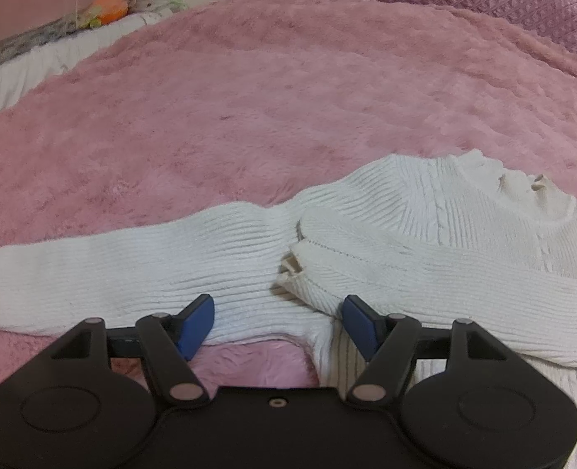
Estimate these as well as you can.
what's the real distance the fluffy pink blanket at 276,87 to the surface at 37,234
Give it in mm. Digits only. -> 381
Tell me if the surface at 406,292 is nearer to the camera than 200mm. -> yes
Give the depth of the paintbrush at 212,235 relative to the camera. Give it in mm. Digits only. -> paintbrush not visible
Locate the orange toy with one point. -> 110,5
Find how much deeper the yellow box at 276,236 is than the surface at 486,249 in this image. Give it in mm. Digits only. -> not in view
